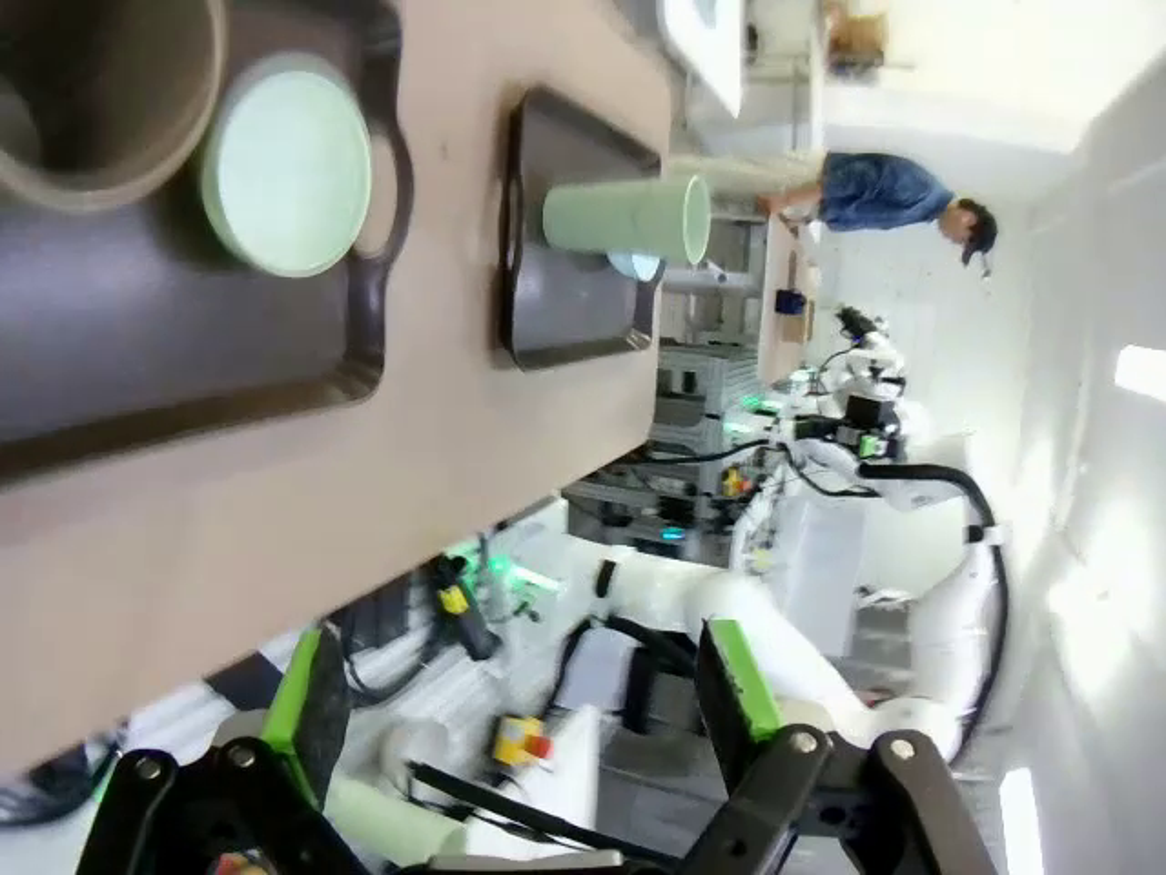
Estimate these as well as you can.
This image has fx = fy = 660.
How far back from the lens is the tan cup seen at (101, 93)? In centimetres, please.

18.7 cm

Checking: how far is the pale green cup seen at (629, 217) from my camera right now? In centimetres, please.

60.9 cm

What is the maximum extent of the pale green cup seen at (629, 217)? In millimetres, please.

177 mm

